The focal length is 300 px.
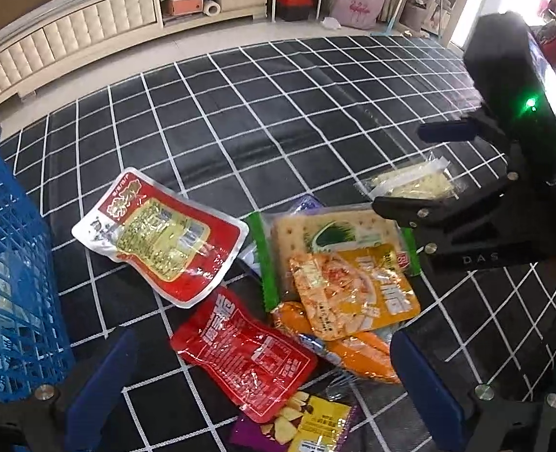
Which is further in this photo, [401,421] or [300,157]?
[300,157]

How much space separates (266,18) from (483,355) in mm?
1785

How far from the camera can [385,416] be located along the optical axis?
171mm

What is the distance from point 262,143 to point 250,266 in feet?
0.455

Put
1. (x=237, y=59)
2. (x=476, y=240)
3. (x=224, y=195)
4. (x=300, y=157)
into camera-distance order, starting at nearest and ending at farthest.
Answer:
1. (x=476, y=240)
2. (x=224, y=195)
3. (x=300, y=157)
4. (x=237, y=59)

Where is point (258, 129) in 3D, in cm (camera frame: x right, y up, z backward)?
(-2.0, 10.1, -29.8)

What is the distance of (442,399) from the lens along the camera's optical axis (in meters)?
0.064

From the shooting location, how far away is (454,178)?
29.1cm

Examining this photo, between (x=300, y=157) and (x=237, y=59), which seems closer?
(x=300, y=157)

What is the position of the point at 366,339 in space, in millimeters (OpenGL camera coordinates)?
(53, -67, -163)

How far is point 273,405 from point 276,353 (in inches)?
1.41

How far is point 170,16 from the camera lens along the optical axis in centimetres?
115.5

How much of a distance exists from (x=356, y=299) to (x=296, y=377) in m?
0.064

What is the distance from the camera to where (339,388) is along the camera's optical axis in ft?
0.595

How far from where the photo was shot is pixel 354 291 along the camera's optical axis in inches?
7.24

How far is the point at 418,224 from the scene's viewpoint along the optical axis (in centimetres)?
16.0

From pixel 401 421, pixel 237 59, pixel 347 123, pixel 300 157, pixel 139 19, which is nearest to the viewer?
pixel 401 421

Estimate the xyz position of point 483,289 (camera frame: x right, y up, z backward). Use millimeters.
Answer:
(194, -56, -226)

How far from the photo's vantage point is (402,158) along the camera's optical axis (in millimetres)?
296

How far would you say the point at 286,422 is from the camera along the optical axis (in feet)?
0.527

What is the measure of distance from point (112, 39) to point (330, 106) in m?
1.355

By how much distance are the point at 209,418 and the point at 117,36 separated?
1.558m

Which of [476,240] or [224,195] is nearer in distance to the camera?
[476,240]
